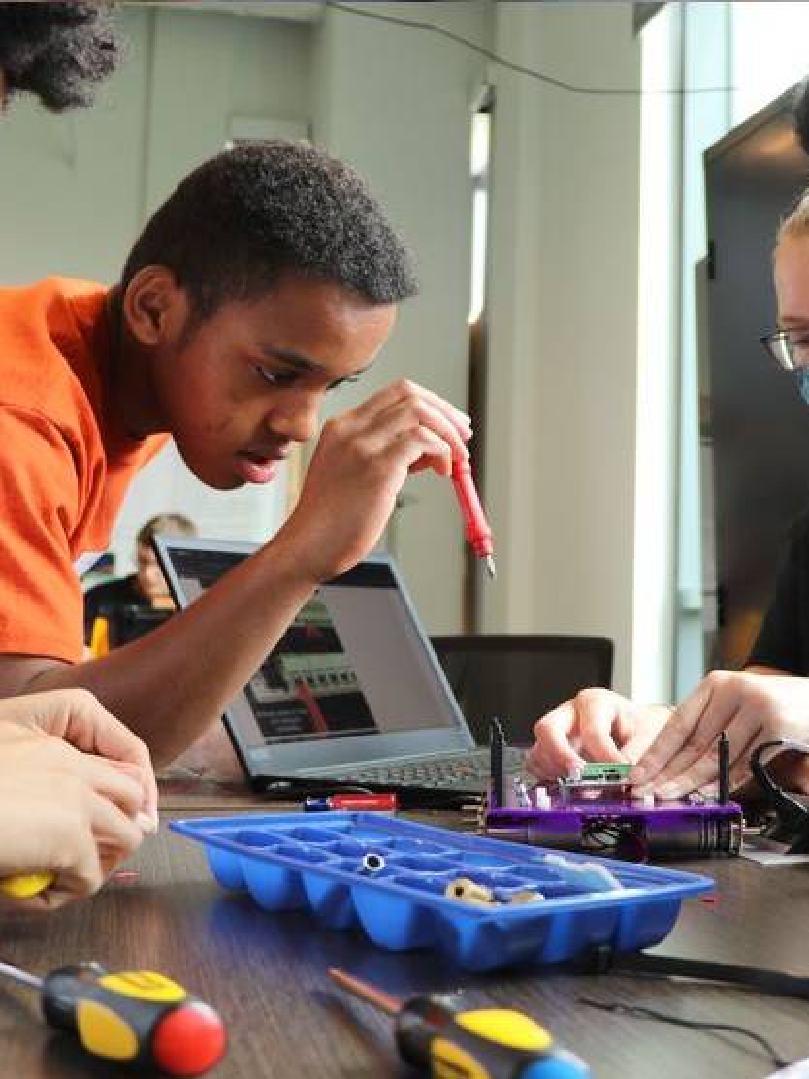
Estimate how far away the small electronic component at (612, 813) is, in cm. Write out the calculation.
Opposite edges: (487, 800), (742, 837)
True size ≈ 17.7 cm
Size in the image = √((742 − 487)² + (837 − 800)²) = 258 px
Focal length ≈ 1370 px
Depth = focal length × true size ÷ size in the image = 1370 × 17.7 ÷ 258 = 94.0 cm
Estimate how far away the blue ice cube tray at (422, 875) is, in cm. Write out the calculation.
Opposite edges: (170, 823), (677, 922)
True size ≈ 25.5 cm
Size in the image = √((677 − 170)² + (922 − 823)²) = 517 px
Depth = focal length × true size ÷ size in the image = 1370 × 25.5 ÷ 517 = 67.6 cm
